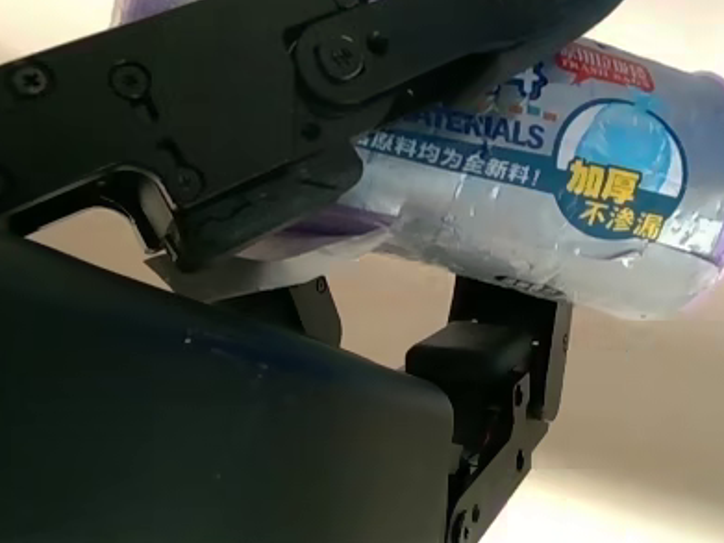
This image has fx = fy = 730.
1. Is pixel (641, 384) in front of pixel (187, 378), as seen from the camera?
no
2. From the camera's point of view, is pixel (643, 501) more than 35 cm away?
yes
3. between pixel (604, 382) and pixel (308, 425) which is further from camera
pixel (604, 382)
